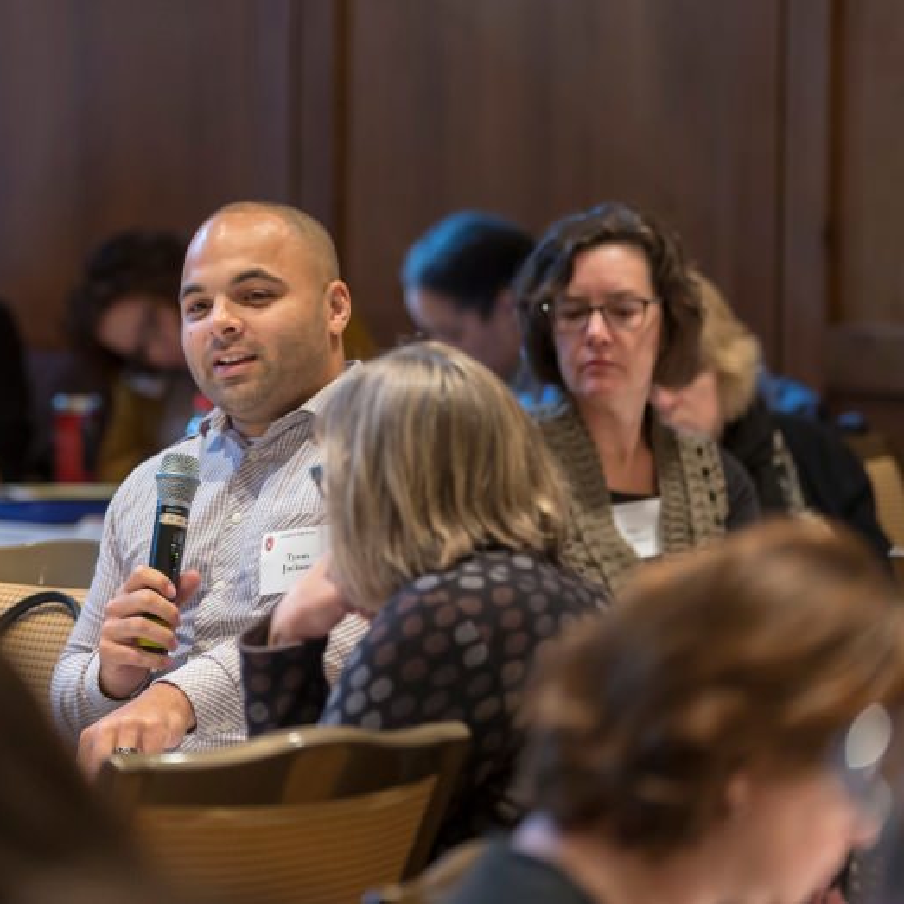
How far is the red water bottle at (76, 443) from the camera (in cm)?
1204.7
